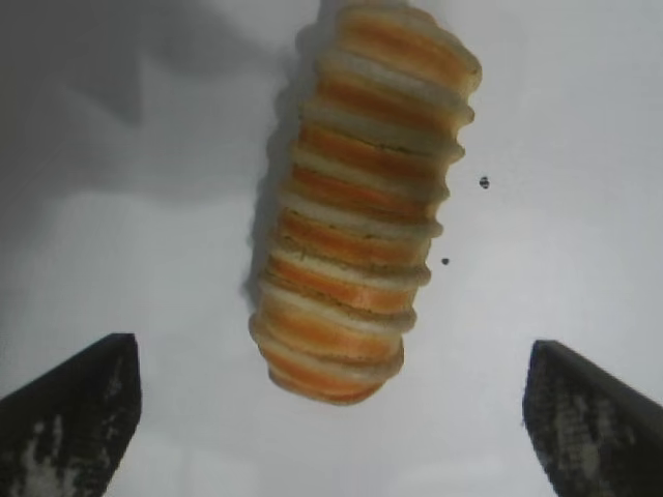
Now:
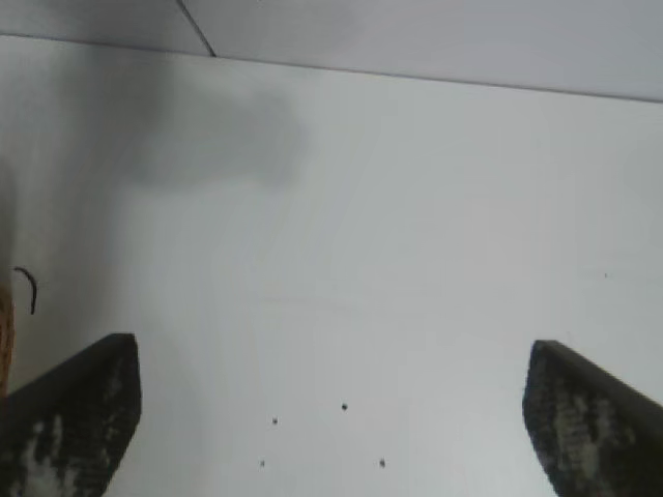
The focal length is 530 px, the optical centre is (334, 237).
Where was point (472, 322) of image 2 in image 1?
[634, 185]
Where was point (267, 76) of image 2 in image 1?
out of view
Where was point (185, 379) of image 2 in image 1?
[71, 317]
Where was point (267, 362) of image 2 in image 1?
[225, 280]
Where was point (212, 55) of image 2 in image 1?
out of view
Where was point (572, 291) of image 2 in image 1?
out of view
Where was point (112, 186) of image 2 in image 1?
out of view
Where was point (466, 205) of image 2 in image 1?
out of view
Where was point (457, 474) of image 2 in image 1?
hidden
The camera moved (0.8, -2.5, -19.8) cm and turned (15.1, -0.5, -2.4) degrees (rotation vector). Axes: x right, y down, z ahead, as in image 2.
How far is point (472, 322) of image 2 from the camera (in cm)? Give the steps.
Same point in image 1: (634, 185)
Lens distortion: small
Without the rotation = (634, 185) rotated by (-15.1, 0.5, 2.4) degrees = (643, 339)
Parallax in x = 643 - 472 = 171 px
Pixels from centre = 643 - 334 = 309 px
Depth = (focal length · move right - pixels from centre · move ahead) / parallax = (530 · 0.8 - 309 · (-19.8)) / 171 = (424 - (-6118.2)) / 171 = 6542.2 / 171 = 38.3 cm
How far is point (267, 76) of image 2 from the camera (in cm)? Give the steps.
Same point in image 1: out of view, so can't triangulate
Depth by eye ≈ 40.7 cm
